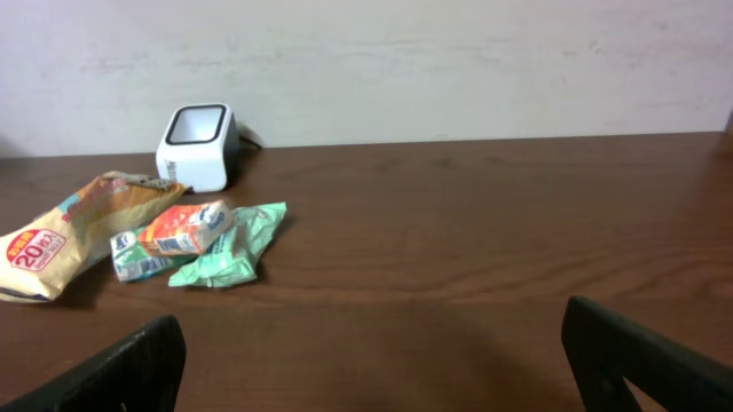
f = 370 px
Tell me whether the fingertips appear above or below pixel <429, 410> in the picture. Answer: Above.
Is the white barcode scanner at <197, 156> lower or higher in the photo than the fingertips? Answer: Higher.
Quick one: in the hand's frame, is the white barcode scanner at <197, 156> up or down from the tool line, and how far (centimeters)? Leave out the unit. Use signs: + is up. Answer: -6.8
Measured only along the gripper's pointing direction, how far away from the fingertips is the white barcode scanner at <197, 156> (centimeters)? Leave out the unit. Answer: 37.8
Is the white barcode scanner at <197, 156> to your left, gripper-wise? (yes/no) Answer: Yes.
